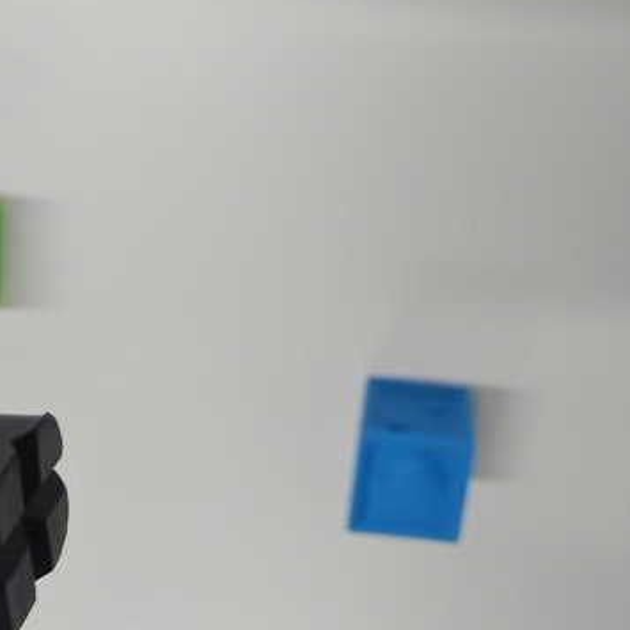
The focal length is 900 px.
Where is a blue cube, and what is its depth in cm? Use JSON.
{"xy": [417, 439], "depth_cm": 41.1}
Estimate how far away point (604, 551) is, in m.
0.491
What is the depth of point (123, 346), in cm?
44.8
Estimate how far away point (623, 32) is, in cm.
40.8
